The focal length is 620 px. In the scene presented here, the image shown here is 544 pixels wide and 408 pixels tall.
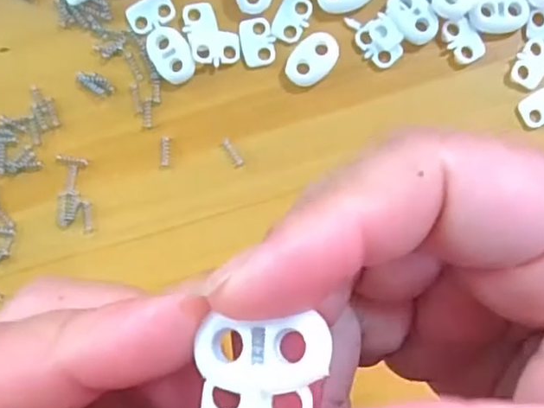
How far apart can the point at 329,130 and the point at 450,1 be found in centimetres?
6.6

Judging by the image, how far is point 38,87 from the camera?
0.246 metres

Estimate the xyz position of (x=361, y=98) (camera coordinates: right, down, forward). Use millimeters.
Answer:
(35, -41, 240)

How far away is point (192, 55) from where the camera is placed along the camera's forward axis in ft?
0.782

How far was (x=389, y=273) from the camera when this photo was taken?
0.365 feet

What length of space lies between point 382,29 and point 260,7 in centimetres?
4.8

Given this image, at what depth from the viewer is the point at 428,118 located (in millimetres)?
239

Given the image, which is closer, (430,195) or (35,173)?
(430,195)

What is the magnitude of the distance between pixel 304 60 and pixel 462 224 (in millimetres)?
154

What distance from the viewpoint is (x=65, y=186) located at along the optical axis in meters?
0.244

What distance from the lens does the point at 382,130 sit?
240 mm

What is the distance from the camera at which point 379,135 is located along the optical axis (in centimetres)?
23.9

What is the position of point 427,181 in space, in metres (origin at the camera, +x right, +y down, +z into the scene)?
(0.024, -0.004, 0.094)

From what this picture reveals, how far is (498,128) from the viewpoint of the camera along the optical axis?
0.774 ft

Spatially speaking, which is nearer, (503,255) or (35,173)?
(503,255)

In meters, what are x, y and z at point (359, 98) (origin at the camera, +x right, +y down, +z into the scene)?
(0.034, -0.042, 0.241)

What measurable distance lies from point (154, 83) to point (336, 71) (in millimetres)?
71

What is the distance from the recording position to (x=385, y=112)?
240mm

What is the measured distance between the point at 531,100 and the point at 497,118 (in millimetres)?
14

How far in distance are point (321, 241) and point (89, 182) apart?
0.172m

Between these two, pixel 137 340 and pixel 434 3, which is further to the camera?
pixel 434 3
